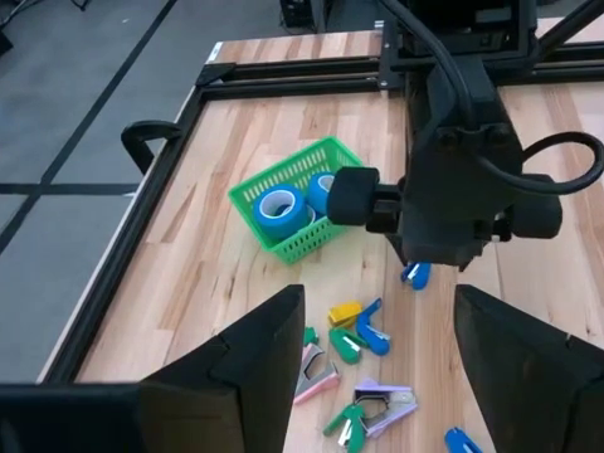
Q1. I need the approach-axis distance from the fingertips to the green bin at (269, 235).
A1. The green bin at (269, 235): 340 millimeters.

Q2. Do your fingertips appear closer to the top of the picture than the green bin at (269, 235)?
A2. No.

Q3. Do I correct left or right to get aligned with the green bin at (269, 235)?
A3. Left, no doubt.

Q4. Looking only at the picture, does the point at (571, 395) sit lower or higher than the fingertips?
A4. In the picture, the point at (571, 395) appears lower than the fingertips.

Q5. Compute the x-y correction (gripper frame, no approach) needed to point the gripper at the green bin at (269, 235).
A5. You'd move 97 millimeters left and 110 millimeters down.

